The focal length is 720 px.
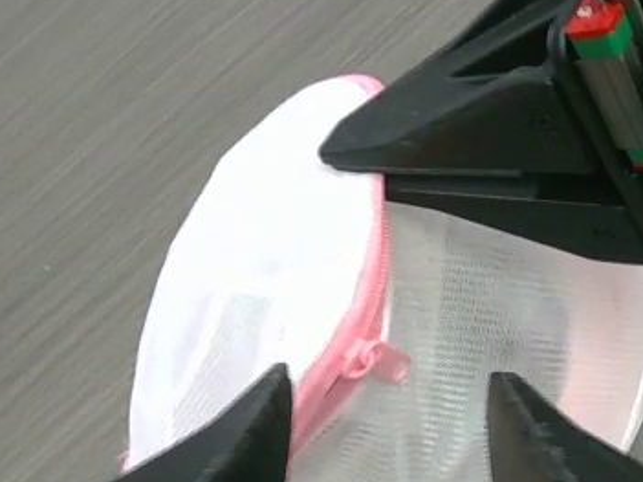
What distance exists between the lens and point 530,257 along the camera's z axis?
0.200 metres

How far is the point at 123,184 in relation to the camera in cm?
50.1

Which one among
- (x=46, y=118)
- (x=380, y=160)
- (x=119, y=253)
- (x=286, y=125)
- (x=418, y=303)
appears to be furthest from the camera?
(x=46, y=118)

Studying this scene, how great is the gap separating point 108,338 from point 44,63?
0.784ft

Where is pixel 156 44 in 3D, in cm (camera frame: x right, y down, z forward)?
(-11.6, -13.9, 54.6)

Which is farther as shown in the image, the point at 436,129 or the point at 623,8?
the point at 436,129

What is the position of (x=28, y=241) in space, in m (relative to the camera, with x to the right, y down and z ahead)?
(-0.194, 0.001, 0.508)

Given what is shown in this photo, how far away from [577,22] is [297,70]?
1.311 feet

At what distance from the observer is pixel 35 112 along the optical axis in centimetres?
55.7

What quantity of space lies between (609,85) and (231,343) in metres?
0.117

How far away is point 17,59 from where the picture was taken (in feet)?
1.928

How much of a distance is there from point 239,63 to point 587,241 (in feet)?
1.316

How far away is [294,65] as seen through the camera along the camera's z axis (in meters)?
0.495

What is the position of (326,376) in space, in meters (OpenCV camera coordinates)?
(0.001, 0.032, 0.167)

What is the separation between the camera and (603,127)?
11.5 centimetres

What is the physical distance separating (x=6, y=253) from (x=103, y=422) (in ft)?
0.492

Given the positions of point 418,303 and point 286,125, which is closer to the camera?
point 418,303

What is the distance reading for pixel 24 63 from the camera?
0.584 meters

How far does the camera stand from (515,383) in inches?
5.09

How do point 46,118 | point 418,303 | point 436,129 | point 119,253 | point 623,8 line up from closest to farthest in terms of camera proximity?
point 623,8 < point 436,129 < point 418,303 < point 119,253 < point 46,118

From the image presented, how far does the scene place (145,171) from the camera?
1.639ft

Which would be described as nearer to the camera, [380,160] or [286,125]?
[380,160]

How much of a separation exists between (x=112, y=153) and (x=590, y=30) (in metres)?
0.451
